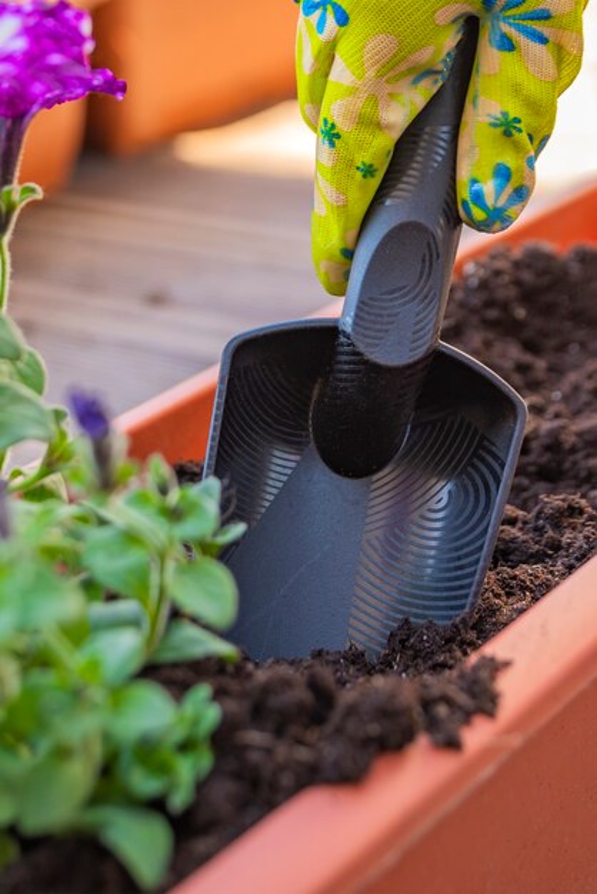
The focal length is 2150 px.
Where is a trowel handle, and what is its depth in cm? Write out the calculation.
Position in the image: (412, 230)
Opposite edges: (380, 362), (469, 19)
Size in pixels = sqrt((469 - 380)**2 + (362 - 19)**2) = 354 px
Physical size ~ 10.6 cm
Depth = focal length * physical size / size in pixels = 2150 * 10.6 / 354 = 64.4 cm
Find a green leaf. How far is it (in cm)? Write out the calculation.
Position in the image: (133, 840)
Opposite edges: (89, 807), (166, 869)
Size in pixels = sqrt((166 - 89)**2 + (869 - 807)**2) = 99 px
Physical size ~ 2.2 cm
Depth = focal length * physical size / size in pixels = 2150 * 2.2 / 99 = 47.8 cm
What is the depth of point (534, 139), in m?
0.65
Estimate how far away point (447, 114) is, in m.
0.65
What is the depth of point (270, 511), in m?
0.67
